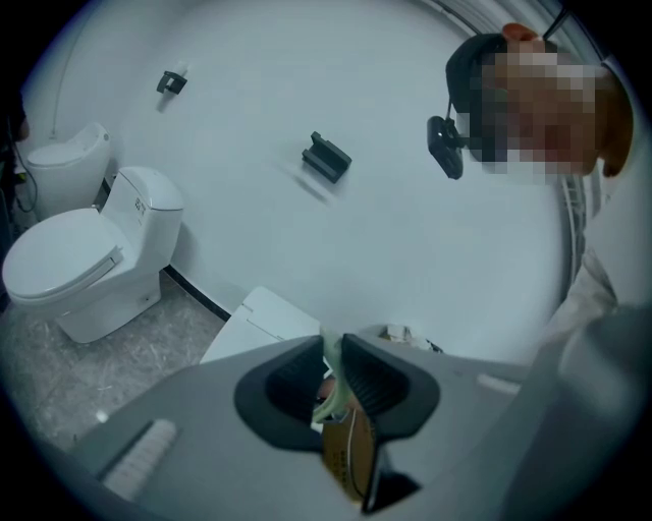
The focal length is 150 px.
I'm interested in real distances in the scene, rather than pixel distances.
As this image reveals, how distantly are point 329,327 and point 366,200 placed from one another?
0.694 metres

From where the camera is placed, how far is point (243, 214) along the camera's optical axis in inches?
25.13

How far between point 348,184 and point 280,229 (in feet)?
1.159

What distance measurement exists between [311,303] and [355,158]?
28.23 inches

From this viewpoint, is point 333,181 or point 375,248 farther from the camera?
point 375,248

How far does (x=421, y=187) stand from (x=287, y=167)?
1.896ft

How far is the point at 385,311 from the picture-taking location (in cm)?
79.1

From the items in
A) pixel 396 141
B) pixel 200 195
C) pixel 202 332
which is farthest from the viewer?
pixel 202 332

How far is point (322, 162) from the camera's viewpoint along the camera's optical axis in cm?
49.2

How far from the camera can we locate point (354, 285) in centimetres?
74.1

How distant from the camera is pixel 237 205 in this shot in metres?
0.624

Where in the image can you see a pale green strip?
[336,367]

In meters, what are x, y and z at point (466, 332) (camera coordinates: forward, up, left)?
(0.850, -0.529, -0.999)

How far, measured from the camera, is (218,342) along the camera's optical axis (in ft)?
1.137

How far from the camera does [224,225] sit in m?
0.656

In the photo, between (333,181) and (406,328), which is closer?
(333,181)

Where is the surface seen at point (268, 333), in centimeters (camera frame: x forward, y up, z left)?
(48.5, -25.4, 21.8)

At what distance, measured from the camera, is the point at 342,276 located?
72.6 cm
